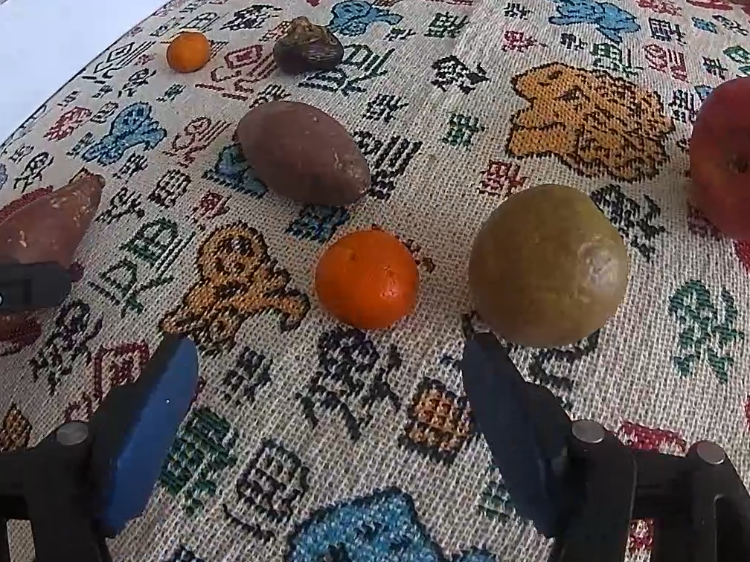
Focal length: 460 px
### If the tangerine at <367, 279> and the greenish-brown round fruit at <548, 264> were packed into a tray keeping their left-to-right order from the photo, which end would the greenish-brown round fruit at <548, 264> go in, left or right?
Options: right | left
right

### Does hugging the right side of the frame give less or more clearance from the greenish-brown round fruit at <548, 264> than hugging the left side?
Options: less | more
less

